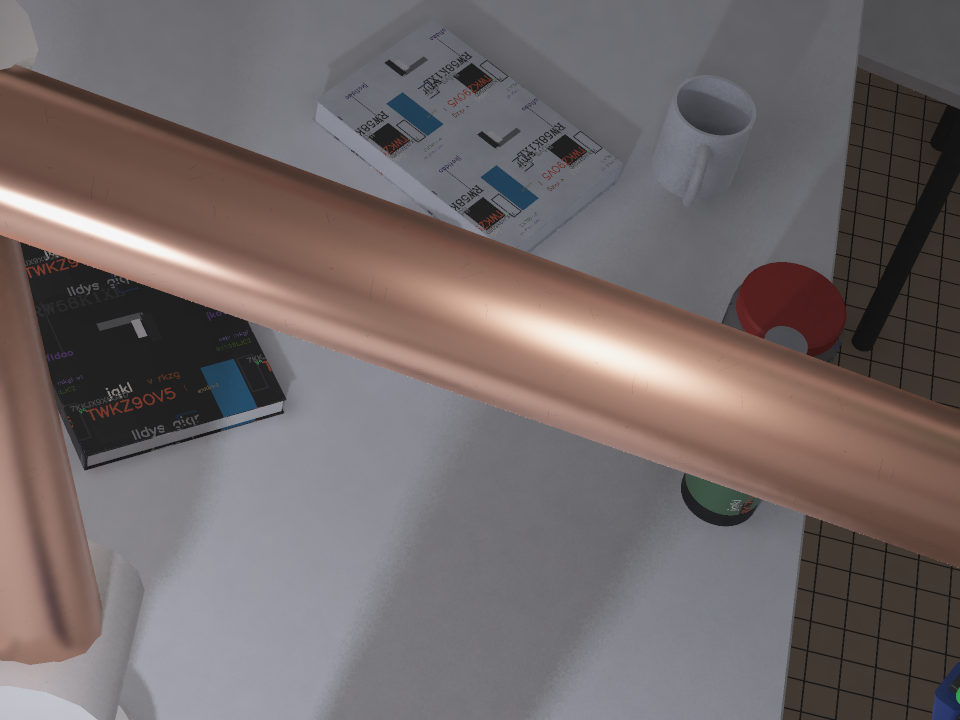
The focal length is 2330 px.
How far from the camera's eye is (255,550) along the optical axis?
1612 millimetres

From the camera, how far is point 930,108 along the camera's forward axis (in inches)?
123.92

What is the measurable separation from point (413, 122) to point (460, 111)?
0.041 m

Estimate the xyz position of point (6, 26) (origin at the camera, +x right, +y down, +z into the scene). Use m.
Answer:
(-0.204, -0.143, 1.000)

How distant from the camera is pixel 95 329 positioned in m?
1.679

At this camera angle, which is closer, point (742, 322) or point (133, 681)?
point (133, 681)

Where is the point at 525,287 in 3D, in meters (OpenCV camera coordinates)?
(0.020, -0.032, 1.040)

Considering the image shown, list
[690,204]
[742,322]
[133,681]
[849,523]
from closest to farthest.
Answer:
[849,523], [133,681], [742,322], [690,204]

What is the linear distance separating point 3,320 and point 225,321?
0.628 metres

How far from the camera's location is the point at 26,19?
3.328 feet

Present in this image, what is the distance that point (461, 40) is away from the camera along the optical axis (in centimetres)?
190.5

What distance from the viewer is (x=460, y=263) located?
3.386ft

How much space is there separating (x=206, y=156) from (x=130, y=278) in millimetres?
64

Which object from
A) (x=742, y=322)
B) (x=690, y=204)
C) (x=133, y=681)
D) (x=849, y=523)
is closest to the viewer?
(x=849, y=523)

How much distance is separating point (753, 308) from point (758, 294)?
14mm

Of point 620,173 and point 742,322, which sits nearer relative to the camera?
point 742,322

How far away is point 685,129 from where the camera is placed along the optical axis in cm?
182.2

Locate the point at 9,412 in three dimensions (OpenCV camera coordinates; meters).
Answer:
(-0.227, 0.025, 1.123)

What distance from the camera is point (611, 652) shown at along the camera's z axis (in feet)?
5.282

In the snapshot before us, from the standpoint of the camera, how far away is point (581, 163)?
1845 millimetres

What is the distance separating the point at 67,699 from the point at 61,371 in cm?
40.9

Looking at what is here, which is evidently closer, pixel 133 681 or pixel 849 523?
pixel 849 523

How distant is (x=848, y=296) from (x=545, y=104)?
112.9 centimetres
